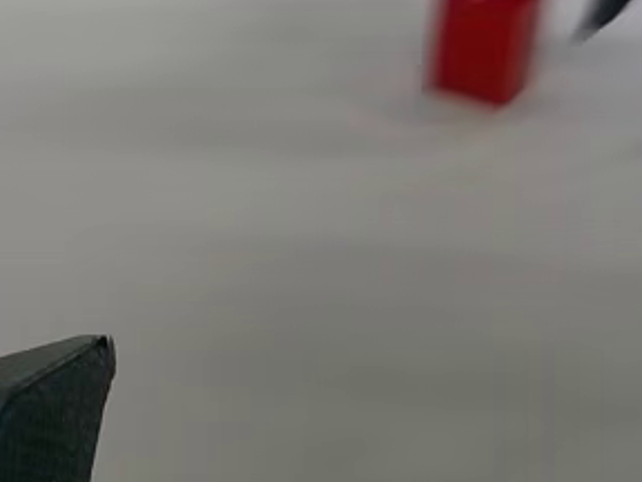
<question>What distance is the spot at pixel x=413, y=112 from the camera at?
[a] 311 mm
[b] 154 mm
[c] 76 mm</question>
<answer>[a] 311 mm</answer>
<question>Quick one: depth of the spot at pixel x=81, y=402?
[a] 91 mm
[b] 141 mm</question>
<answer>[a] 91 mm</answer>
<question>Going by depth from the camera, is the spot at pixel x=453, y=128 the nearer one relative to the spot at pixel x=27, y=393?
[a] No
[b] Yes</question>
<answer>[a] No</answer>
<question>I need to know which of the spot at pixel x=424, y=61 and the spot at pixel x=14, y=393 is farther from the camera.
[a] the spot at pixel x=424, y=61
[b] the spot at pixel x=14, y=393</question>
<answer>[a] the spot at pixel x=424, y=61</answer>
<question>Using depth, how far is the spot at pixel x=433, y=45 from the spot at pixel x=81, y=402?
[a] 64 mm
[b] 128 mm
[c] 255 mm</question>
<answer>[c] 255 mm</answer>
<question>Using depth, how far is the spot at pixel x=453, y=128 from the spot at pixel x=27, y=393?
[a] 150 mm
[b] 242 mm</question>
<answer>[b] 242 mm</answer>
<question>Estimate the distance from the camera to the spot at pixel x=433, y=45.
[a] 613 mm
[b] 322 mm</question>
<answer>[b] 322 mm</answer>
